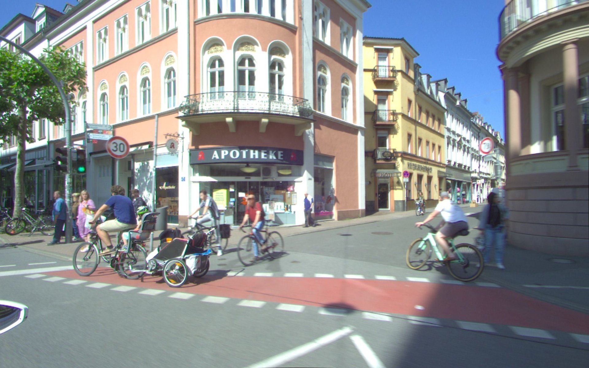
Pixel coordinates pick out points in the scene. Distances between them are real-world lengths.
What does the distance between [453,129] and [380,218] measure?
25.2 meters

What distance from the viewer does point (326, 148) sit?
17.0 meters

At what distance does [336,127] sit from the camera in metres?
17.8

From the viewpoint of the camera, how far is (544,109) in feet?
30.2

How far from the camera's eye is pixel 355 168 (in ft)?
63.6

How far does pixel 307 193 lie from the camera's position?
14.6m

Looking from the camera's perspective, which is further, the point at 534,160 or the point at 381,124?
the point at 381,124

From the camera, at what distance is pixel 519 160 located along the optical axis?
8592 mm

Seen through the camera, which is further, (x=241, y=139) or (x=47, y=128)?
(x=47, y=128)

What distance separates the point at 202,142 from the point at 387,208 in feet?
54.3

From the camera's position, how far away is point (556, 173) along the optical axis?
7.65 meters

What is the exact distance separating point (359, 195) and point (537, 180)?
11897 mm

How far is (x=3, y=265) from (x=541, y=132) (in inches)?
584

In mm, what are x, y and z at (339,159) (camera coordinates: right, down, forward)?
(2687, -1741, 18011)

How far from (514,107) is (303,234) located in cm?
837

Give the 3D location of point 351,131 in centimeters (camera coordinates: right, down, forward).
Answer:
(358, -357, 1909)

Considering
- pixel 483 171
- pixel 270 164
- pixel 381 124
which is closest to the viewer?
pixel 270 164

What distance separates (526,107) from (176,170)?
15.5 meters

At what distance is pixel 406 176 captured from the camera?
2502 cm

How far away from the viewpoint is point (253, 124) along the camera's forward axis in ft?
46.4

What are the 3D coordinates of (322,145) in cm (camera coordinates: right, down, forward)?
(153, -234, 1670)

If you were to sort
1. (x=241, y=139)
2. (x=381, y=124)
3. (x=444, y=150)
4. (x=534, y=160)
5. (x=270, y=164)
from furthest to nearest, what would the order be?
(x=444, y=150), (x=381, y=124), (x=270, y=164), (x=241, y=139), (x=534, y=160)

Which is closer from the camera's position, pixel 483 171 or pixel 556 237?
pixel 556 237
